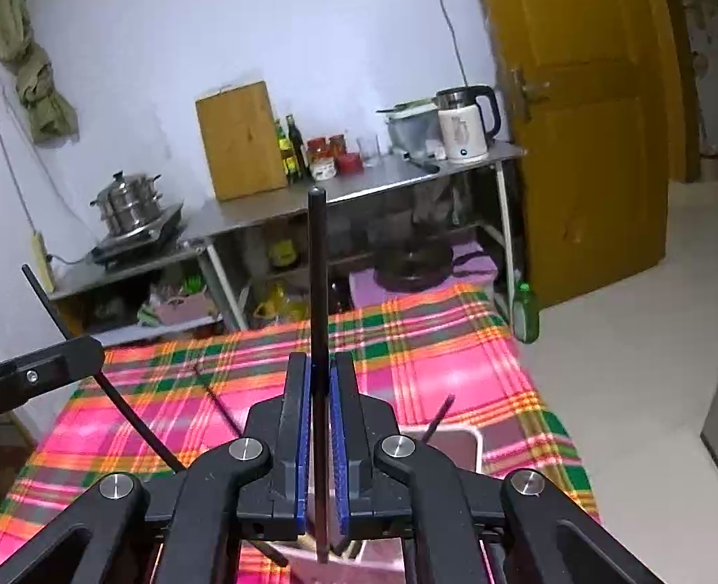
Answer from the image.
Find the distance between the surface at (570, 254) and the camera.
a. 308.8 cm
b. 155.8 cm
b. 155.8 cm
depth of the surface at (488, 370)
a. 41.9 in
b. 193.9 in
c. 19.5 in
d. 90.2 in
c. 19.5 in
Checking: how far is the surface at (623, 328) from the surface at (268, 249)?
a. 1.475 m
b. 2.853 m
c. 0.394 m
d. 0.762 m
a. 1.475 m
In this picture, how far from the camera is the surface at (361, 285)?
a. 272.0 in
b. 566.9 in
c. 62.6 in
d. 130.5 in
c. 62.6 in
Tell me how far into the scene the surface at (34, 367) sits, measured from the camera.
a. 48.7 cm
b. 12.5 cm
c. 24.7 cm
b. 12.5 cm
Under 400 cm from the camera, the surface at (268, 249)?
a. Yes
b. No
a. Yes
